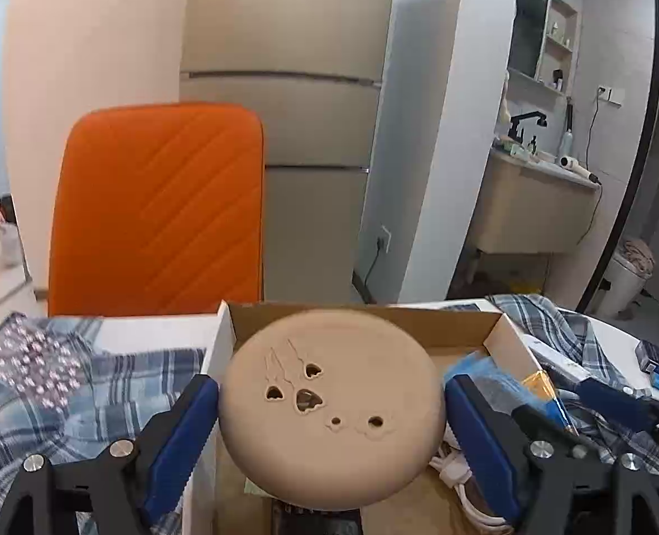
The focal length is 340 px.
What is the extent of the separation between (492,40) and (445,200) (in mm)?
621

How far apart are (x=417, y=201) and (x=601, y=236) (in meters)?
1.23

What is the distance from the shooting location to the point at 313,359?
11.1 cm

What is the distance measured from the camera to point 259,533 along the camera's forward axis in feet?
0.47

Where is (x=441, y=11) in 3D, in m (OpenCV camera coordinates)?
(0.378, -0.888, 0.888)

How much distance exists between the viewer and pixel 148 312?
0.47 metres

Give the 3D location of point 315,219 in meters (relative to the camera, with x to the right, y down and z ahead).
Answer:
(-0.040, -0.139, 0.985)

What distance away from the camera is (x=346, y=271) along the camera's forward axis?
111.9cm

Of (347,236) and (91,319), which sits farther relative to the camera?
(347,236)

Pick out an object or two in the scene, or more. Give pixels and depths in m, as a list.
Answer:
- cardboard box (496, 336): 0.280 m
- dark packet (318, 529): 0.134 m
- beige round cushion (332, 412): 0.097 m

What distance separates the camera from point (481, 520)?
0.14 metres

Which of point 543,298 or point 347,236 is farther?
point 347,236

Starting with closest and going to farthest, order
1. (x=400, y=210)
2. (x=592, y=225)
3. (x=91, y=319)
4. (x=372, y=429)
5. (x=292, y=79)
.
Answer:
1. (x=372, y=429)
2. (x=91, y=319)
3. (x=292, y=79)
4. (x=400, y=210)
5. (x=592, y=225)

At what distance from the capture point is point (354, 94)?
82.1 centimetres

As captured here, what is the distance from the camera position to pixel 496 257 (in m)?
2.00

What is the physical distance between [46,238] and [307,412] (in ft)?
5.69

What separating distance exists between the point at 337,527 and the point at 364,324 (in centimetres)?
11.2

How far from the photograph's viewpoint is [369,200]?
5.168 feet
